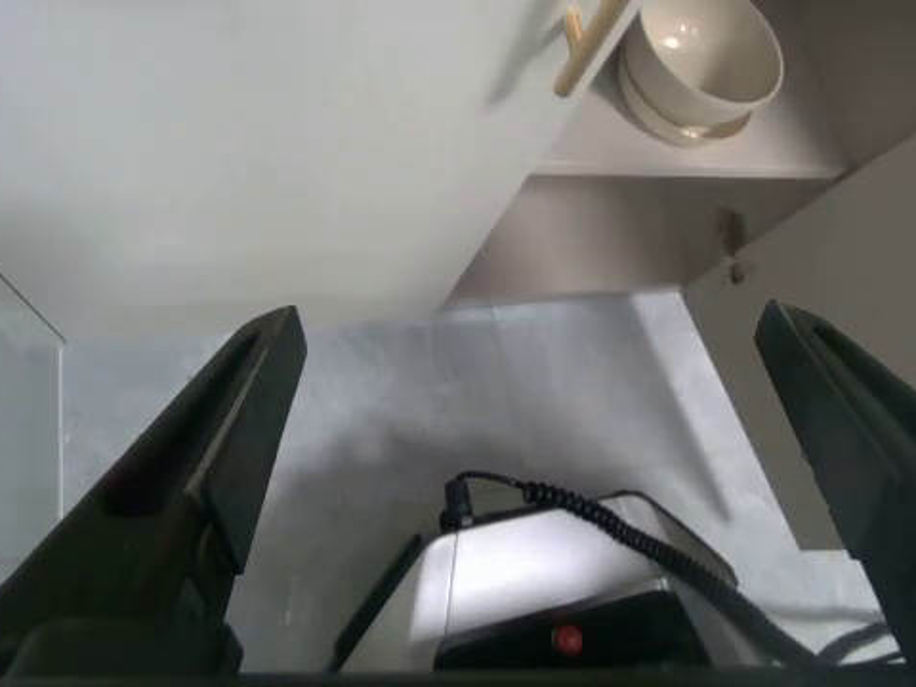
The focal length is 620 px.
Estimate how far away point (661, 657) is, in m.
0.591
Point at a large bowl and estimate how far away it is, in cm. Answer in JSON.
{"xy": [705, 56], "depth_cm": 59.5}
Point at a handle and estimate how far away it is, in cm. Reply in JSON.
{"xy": [586, 39], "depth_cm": 31.2}
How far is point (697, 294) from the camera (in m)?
0.888
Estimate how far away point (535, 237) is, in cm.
83.8
